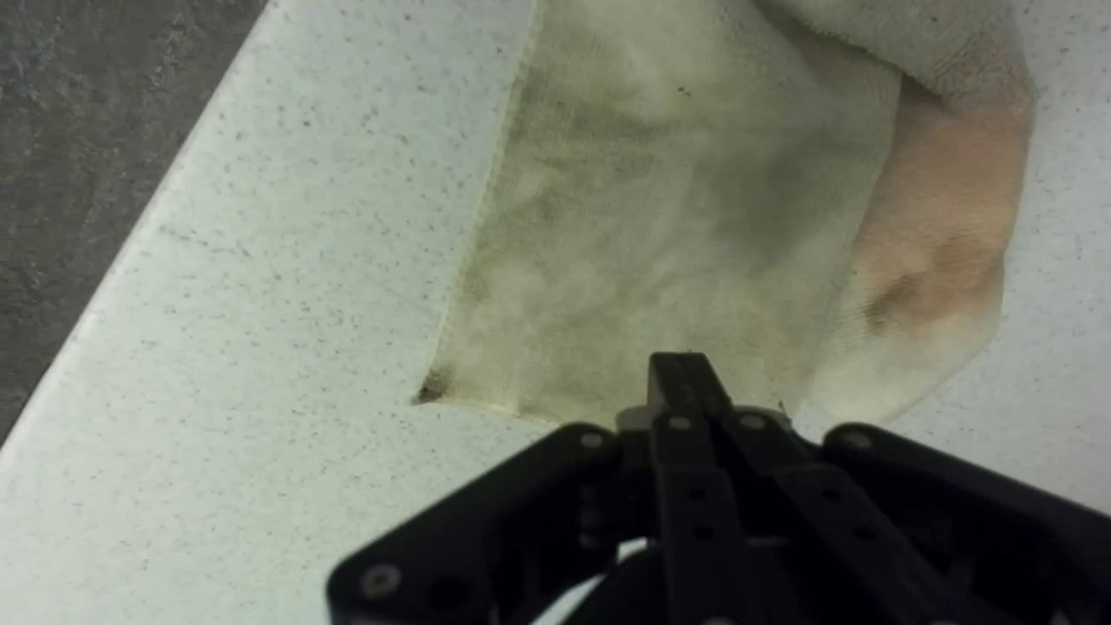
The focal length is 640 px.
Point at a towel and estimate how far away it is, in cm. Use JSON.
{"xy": [634, 244], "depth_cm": 22.7}
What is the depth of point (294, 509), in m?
0.282
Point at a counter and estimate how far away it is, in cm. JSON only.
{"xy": [286, 286], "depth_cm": 22.1}
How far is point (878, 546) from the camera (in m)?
0.086
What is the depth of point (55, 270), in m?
1.157
